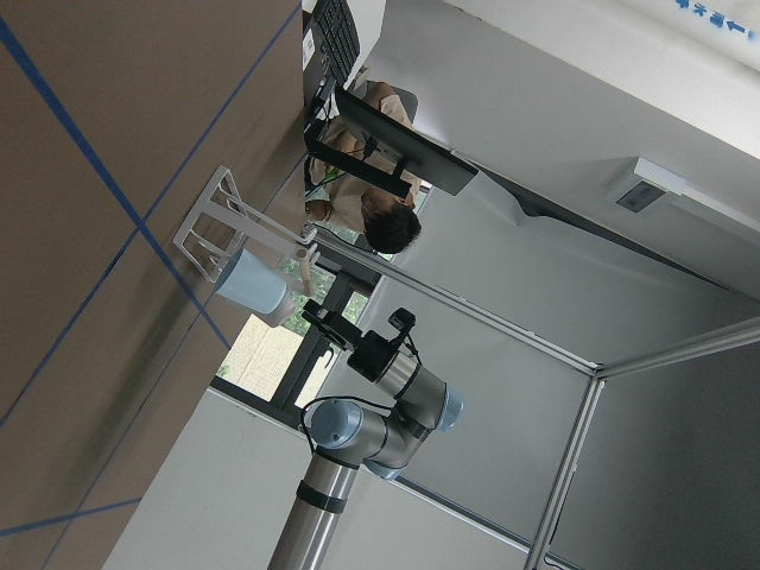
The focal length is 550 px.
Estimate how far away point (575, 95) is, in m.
2.357
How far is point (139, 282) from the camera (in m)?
0.730
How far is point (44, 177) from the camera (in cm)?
46.1
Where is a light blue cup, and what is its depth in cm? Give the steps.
Pixel: (246, 282)
Opposite edges: (224, 267), (281, 300)
Size in the image = √((281 - 224)² + (300 - 267)²) = 66 px
True size ≈ 9.2 cm
Distance = focal length · true size / size in the image = 550 · 9.2 / 66 = 76.7 cm
